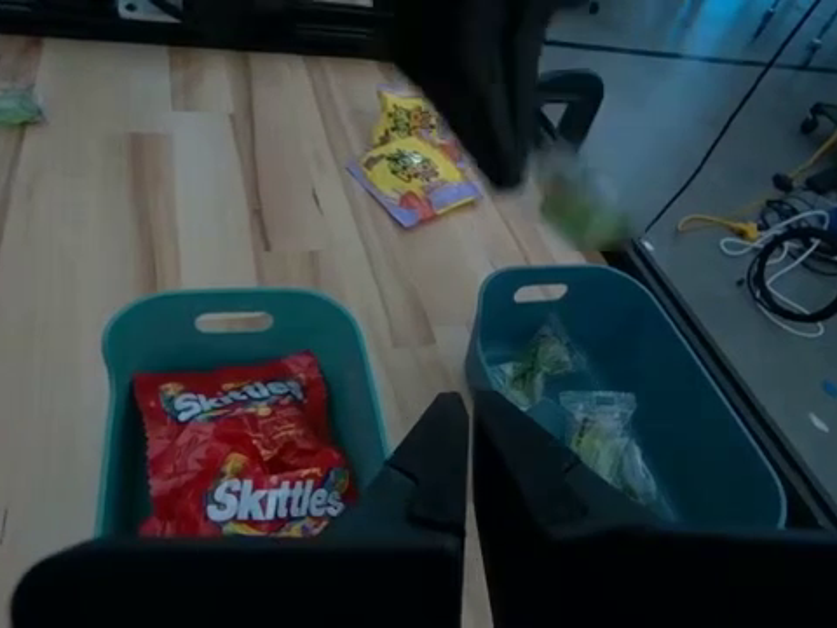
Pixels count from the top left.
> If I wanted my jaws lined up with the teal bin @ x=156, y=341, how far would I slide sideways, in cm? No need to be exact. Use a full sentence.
To be in line with the teal bin @ x=156, y=341, the fingertips should slide 12 centimeters left.
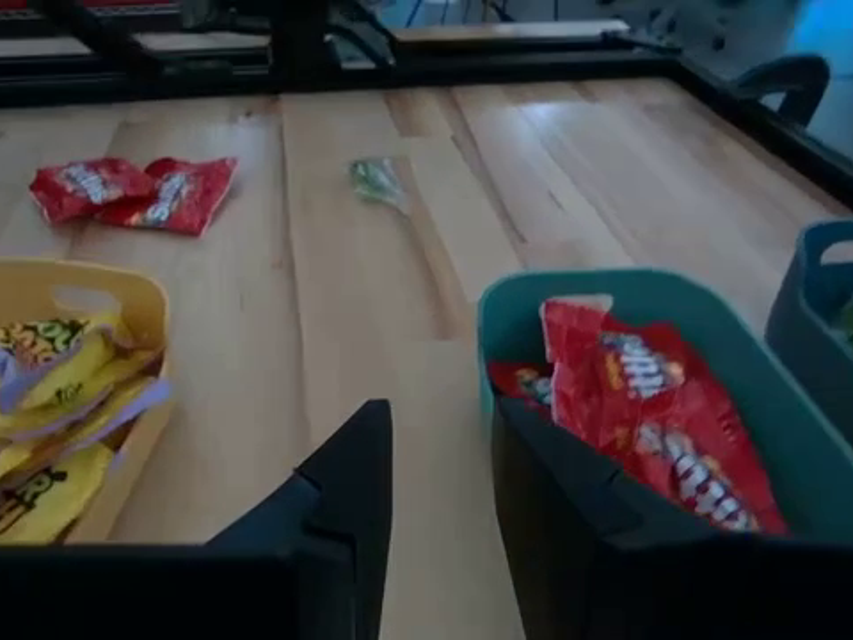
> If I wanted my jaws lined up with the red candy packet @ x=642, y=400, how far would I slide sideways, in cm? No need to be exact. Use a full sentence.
To be in line with the red candy packet @ x=642, y=400, the fingertips should slide 9 centimeters right.
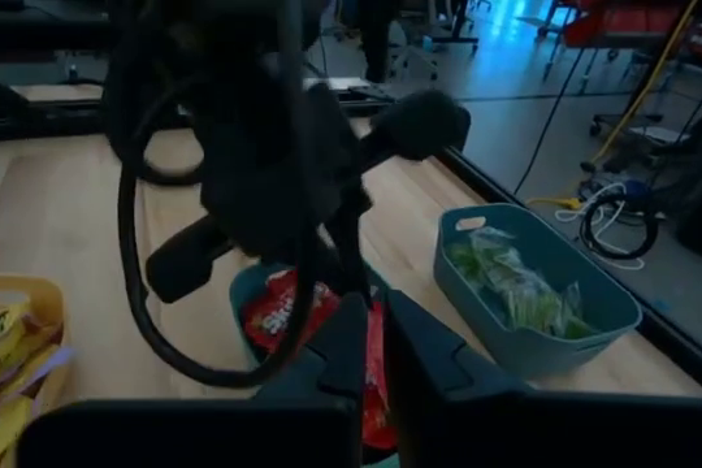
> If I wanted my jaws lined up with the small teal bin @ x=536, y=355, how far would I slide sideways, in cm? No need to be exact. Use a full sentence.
To be in line with the small teal bin @ x=536, y=355, the fingertips should slide 14 centimeters right.
